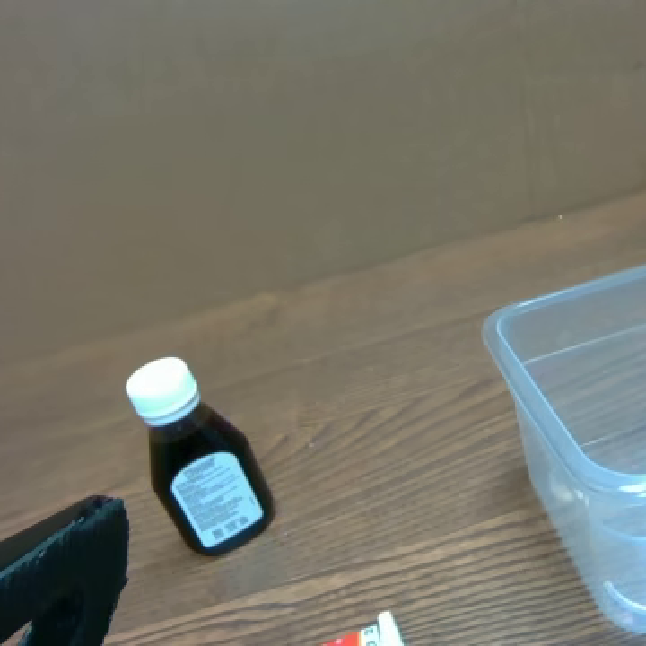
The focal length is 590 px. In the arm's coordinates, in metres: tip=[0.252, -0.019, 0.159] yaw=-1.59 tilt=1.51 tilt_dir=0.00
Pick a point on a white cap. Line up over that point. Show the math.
White cap: at (160, 384)
Spot straight below the gripper: below the picture
Gap right in the picture ≈ -0.130 m
Gap up in the picture ≈ 0.159 m
Picture right, in the arm's axes = (cos(yaw), sin(yaw)) = (cos(-1.59), sin(-1.59)) = (-0.019, -1.000)
Picture up, in the arm's axes = (-sin(yaw), cos(yaw)) = (1.000, -0.019)
Move = gap right × picture right + gap up × picture up = -0.130 × (-0.019, -1.000) + 0.159 × (1.000, -0.019) = (0.161, 0.127) m
Goal = tip + move = (0.252, -0.019) + (0.161, 0.127) = (0.413, 0.108) m
Distance to move = √(0.161² + 0.127²) = 0.205 m
Lined up before the move (within 0.02 m)? 0.205 ≥ 0.02, so no
